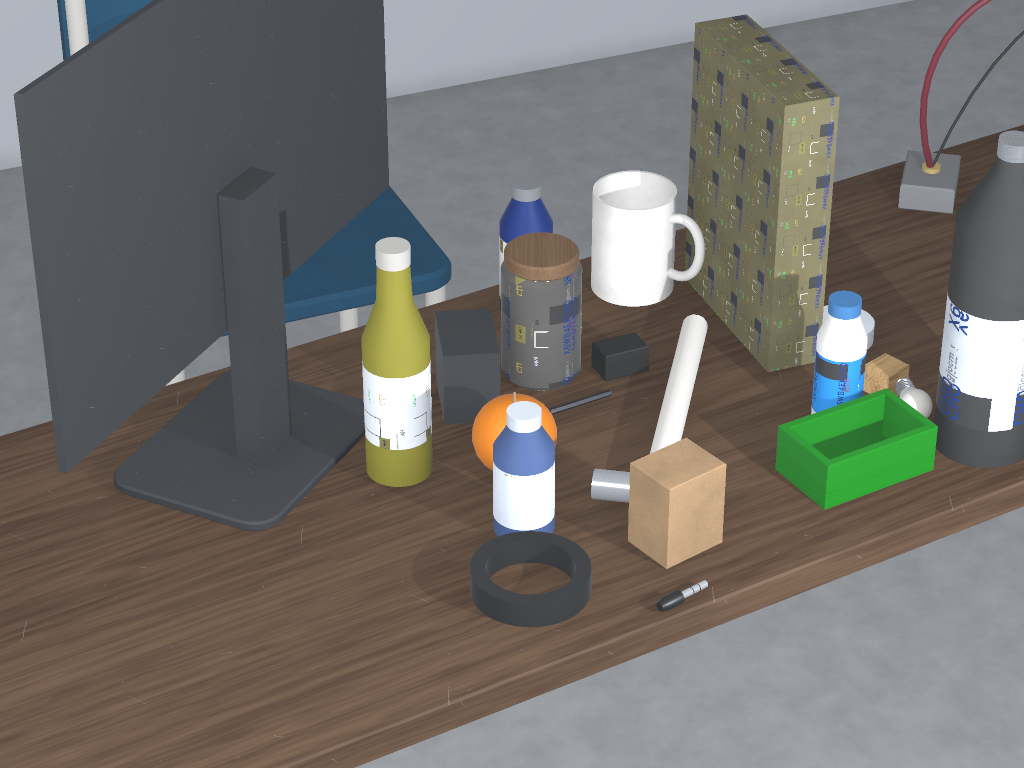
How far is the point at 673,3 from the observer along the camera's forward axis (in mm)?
5105

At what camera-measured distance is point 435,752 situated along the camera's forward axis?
3306 mm

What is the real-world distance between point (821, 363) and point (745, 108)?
251 millimetres

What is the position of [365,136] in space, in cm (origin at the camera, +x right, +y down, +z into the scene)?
(-13.7, -23.2, 235.0)

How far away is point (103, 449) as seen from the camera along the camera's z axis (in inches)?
90.44

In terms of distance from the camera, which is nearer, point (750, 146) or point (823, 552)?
point (823, 552)

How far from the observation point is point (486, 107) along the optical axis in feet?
16.123

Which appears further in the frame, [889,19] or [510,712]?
[889,19]

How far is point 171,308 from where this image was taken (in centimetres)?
209.9

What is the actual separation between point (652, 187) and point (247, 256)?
0.537 meters

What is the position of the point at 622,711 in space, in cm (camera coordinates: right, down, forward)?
(14.9, 44.1, 337.6)

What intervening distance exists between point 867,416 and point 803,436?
72 millimetres

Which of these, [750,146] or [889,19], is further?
[889,19]

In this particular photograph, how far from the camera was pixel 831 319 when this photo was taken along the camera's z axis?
7.448 ft

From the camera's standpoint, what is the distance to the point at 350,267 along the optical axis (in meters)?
3.465

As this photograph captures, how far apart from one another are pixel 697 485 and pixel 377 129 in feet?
1.641

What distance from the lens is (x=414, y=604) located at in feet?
6.894

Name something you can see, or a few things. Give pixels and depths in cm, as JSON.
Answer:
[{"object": "mug", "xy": [638, 238], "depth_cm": 247.0}, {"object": "jar", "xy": [541, 311], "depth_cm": 232.6}]
